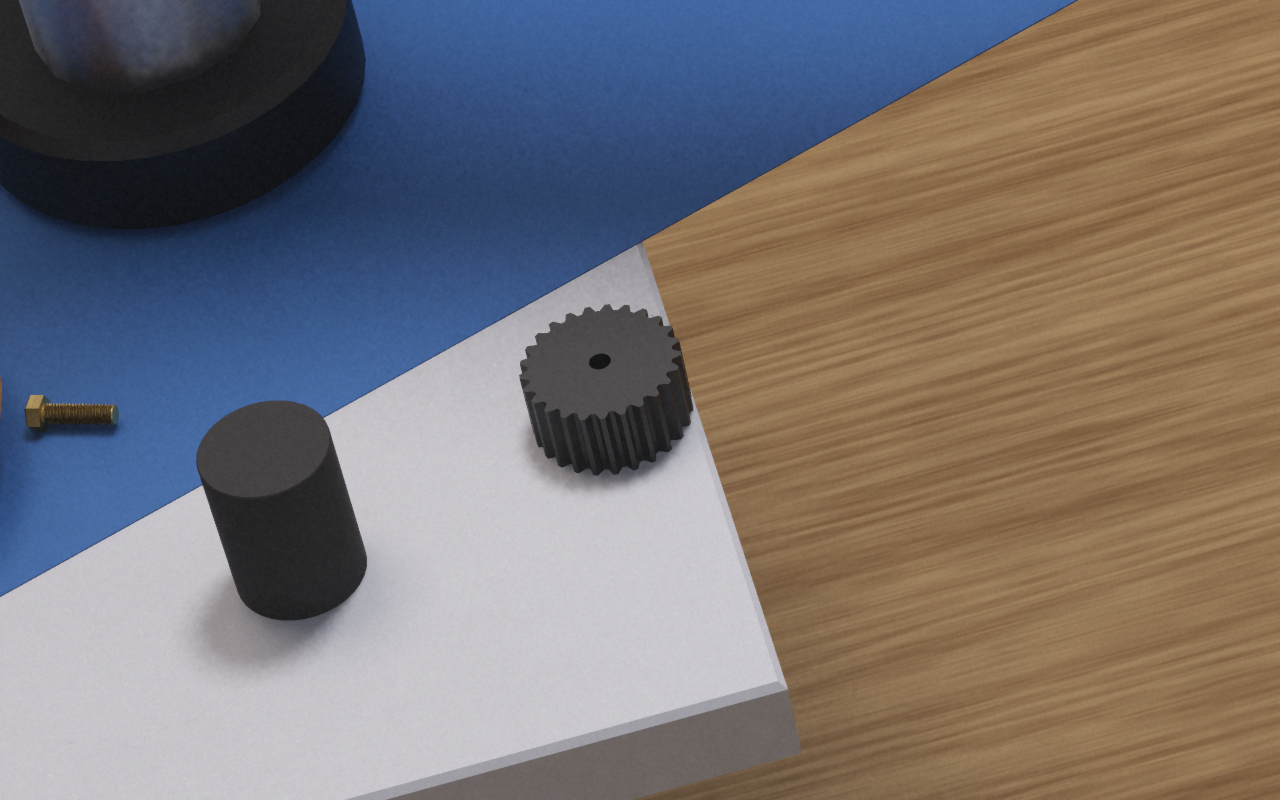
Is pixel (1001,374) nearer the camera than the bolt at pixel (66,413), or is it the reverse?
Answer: It looks like the bolt at pixel (66,413) is nearer.
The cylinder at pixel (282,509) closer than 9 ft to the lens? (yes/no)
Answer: yes
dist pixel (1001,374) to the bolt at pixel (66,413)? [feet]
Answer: About 3.1 ft, straight-line.
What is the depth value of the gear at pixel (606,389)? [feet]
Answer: It's about 4.4 ft away.
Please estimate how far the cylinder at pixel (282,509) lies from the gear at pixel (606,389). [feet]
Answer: I'd say 0.3 ft.
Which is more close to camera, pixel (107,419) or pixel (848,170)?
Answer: Looks like pixel (107,419).
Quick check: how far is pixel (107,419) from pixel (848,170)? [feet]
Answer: It comes to 3.4 ft.
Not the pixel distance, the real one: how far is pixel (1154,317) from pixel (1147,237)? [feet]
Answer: I'd say 0.2 ft.
